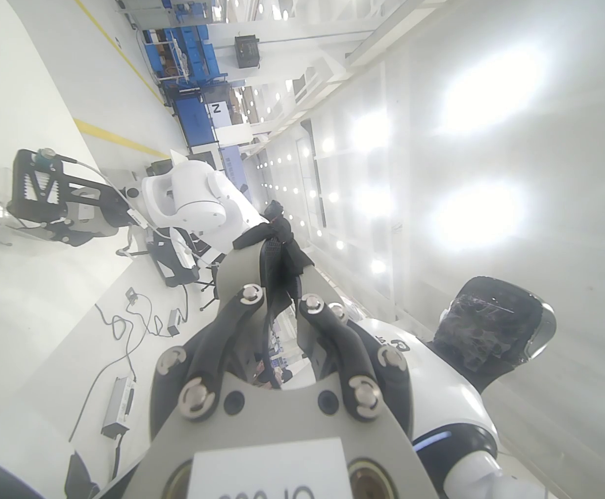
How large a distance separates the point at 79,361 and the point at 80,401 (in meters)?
0.185

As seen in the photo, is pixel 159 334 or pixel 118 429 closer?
pixel 118 429

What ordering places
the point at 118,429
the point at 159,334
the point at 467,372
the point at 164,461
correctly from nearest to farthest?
the point at 164,461 < the point at 467,372 < the point at 118,429 < the point at 159,334

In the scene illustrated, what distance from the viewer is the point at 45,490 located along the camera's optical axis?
499 mm

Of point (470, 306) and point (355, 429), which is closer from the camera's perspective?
point (355, 429)

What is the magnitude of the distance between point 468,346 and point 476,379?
0.065 metres

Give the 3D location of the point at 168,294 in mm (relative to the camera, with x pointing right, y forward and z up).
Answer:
(-1433, 2223, -475)

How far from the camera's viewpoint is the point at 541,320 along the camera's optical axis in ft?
1.551

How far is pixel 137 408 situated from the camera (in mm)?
1348

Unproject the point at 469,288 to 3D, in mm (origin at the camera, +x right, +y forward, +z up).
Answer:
(411, 578, -97)

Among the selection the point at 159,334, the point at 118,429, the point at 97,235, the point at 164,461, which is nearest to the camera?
the point at 164,461

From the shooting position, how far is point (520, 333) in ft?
1.582

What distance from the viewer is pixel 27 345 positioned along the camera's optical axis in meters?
0.274

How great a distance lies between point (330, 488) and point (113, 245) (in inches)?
27.33

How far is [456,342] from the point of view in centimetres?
52.5

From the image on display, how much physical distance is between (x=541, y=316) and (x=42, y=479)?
120.4 centimetres

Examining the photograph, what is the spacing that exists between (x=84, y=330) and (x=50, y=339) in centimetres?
121.6

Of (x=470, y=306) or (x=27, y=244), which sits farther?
(x=470, y=306)

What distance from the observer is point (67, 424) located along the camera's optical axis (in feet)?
3.024

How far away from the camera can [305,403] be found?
63 mm

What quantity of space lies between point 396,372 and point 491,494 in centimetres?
45.0

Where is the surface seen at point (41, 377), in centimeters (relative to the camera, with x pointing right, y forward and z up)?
(-112.7, 86.5, -54.9)

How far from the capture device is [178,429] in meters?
0.055
